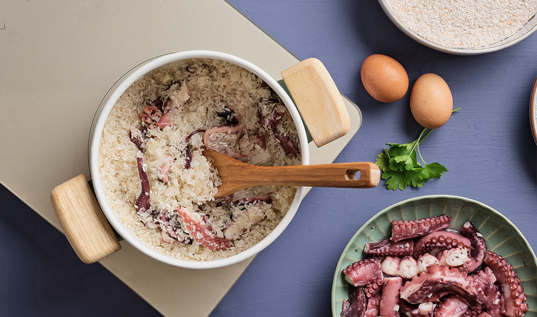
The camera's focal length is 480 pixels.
<question>How wide must the gripper open to fit around the brown egg at <431, 101>? Answer in cm. Digits only.</question>
<answer>4.8</answer>
<question>For my lab report, what is the width of the pot with wooden handle? Answer in cm. Digits only.</question>
<answer>25.4</answer>
<question>I need to know which is nearer the camera, the pot with wooden handle or the brown egg at <431, 101>.</question>
<answer>pot with wooden handle</answer>
